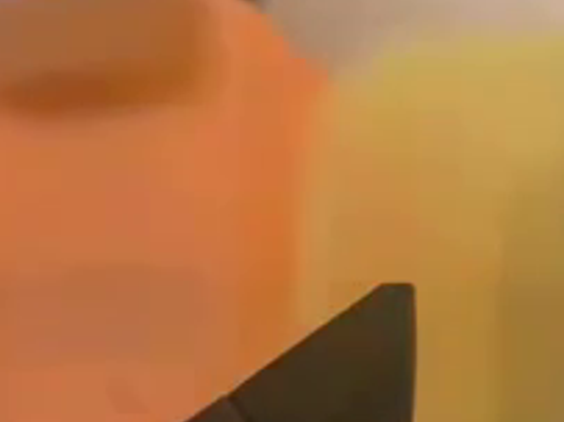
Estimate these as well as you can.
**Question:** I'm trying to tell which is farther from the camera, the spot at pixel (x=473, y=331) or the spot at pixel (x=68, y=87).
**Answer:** The spot at pixel (x=68, y=87) is the more distant one.

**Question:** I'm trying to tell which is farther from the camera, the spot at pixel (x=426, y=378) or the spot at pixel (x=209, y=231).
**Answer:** The spot at pixel (x=209, y=231) is the more distant one.

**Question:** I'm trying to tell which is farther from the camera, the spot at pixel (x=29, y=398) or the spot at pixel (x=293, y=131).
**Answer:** The spot at pixel (x=29, y=398) is the more distant one.

